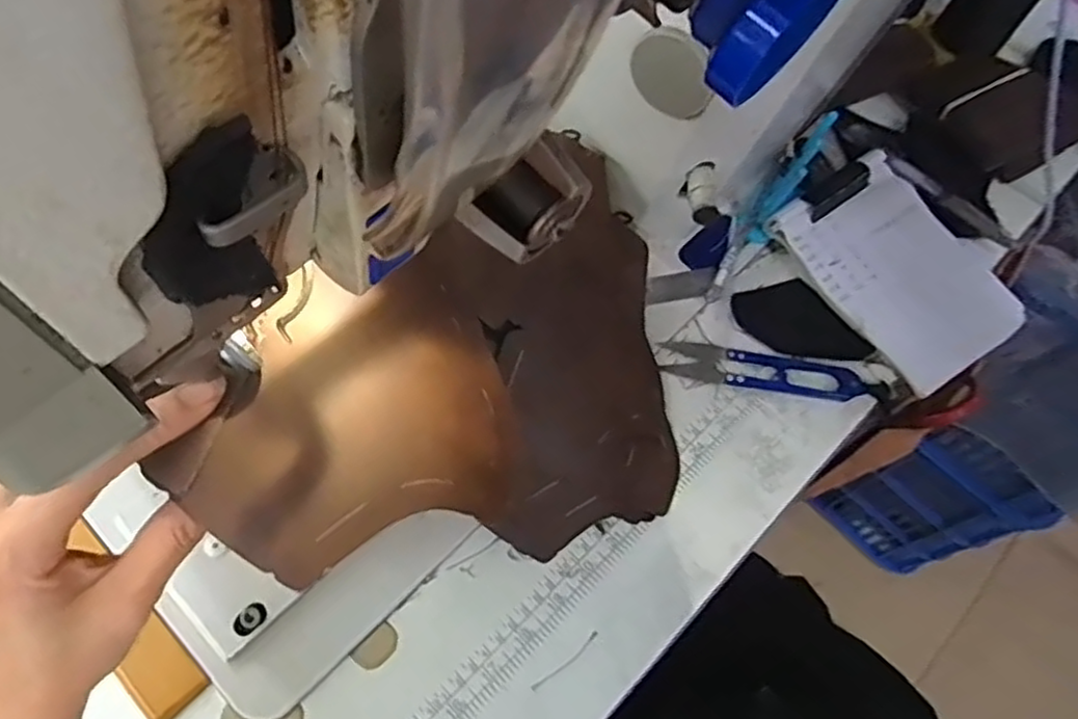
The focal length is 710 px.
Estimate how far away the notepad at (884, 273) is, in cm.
46.9
